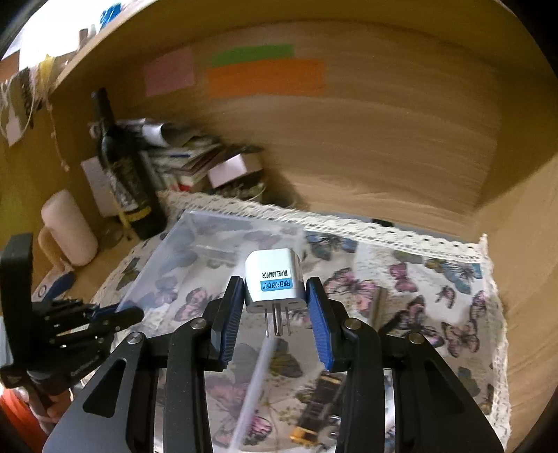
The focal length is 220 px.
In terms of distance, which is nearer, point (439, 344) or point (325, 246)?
point (439, 344)

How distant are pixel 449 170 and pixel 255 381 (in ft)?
1.370

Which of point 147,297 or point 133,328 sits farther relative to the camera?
point 147,297

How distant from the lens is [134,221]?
330 mm

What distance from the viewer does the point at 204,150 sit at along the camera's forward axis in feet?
1.092

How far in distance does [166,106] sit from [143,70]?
0.119m

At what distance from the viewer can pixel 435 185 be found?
0.293 metres

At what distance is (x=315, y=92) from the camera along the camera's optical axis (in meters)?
0.279

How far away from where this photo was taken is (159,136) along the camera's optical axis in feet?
0.926

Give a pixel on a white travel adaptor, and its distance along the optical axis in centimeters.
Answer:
(270, 279), 11.2 centimeters

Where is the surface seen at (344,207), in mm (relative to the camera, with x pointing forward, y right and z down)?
(394, 135, -46)

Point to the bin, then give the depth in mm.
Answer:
[209, 251], 321 mm

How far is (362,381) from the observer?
0.161 ft

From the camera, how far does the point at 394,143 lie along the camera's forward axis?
0.284 metres

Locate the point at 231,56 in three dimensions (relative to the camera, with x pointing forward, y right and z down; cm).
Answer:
(27.0, -7.0, -29.3)

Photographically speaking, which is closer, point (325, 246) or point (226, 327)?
point (226, 327)

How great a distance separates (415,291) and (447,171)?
21.1cm

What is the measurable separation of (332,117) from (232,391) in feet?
1.280

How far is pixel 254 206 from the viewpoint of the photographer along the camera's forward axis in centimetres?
34.0
